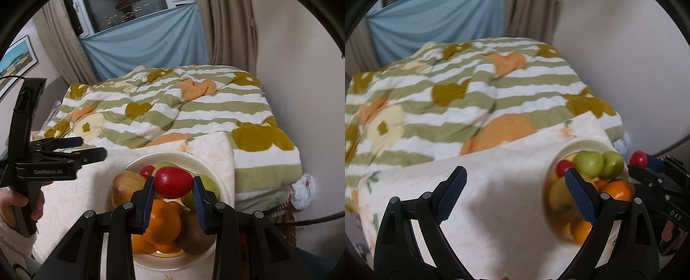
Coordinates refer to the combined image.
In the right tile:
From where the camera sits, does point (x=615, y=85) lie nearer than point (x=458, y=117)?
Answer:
No
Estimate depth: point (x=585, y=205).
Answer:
About 7.0 centimeters
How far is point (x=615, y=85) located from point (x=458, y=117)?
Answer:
About 80.5 centimeters
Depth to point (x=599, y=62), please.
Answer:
About 62.4 centimeters
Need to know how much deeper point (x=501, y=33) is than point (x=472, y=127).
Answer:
About 61.6 centimeters
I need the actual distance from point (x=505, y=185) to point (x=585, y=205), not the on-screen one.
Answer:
About 14.7 centimeters
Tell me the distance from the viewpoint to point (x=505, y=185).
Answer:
About 19.7 centimeters
